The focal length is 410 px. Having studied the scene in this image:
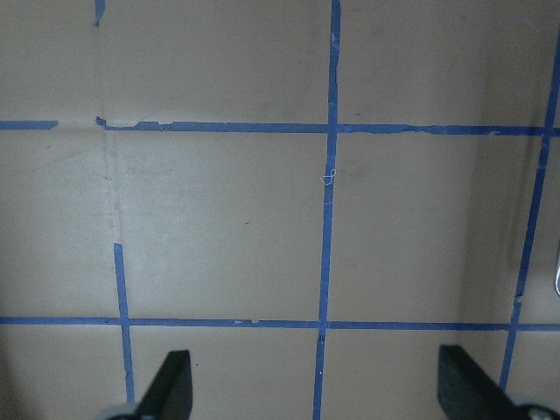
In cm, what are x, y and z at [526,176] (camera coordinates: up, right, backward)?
(3.8, 27.7, -46.0)

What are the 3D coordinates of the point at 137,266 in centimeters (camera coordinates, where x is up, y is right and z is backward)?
(-6.8, -17.3, -48.9)

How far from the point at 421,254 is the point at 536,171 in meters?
0.158

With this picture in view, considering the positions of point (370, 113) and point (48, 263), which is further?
point (48, 263)

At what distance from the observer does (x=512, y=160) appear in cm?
45.5

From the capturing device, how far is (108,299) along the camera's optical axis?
500 millimetres

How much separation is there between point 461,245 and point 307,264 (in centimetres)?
18.3

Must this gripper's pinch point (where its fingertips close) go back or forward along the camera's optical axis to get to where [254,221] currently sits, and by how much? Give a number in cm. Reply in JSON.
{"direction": "forward", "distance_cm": 31.4}

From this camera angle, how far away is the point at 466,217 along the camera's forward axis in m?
0.472

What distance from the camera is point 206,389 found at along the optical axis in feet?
1.744

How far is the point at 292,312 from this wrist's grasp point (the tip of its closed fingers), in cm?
35.0

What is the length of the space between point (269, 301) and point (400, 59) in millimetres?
313

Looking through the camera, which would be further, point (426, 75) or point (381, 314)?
point (381, 314)

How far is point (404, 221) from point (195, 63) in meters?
0.292

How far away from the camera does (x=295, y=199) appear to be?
0.468m

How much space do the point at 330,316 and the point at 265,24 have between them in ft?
1.127

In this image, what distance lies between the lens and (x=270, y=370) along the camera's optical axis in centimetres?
52.3

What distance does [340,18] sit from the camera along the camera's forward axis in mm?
420

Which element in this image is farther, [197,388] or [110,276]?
[197,388]

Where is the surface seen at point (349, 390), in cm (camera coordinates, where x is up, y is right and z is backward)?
(-23.5, 8.8, -53.0)

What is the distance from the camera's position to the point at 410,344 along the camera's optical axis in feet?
1.682

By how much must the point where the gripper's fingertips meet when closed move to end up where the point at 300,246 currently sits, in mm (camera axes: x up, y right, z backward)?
(15, 10, -321)

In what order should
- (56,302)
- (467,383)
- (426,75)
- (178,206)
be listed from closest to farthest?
(467,383) → (426,75) → (178,206) → (56,302)

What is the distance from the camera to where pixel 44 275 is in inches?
19.38

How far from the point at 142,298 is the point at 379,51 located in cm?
39.5

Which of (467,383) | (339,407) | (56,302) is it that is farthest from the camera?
(339,407)

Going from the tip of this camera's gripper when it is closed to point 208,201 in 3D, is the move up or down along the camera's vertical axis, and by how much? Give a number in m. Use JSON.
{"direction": "up", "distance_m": 0.067}
